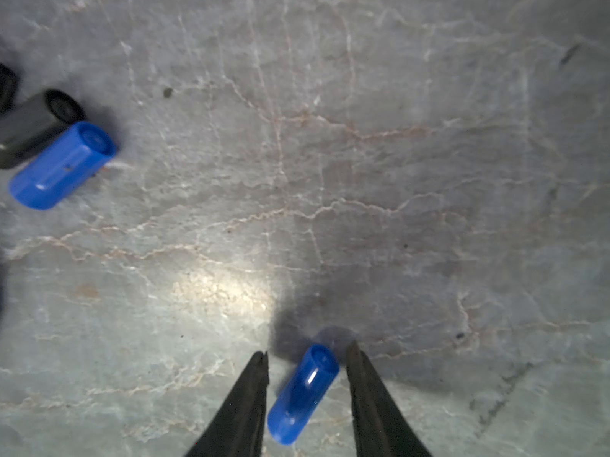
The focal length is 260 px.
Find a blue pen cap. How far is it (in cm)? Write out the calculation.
Location: (302, 395)
Edge pixels: (286, 384), (318, 404)
Size in pixels = √((318 − 286)² + (404 − 384)²) = 38 px
Actual size ≈ 1.3 cm
Distance from the camera = focal length × actual size ÷ size in pixels = 260 × 1.3 ÷ 38 = 8.9 cm
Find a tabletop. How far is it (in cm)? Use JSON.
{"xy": [454, 197], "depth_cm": 8.2}
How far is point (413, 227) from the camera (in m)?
0.09
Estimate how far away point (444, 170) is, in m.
0.08
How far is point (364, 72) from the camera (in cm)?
7.8
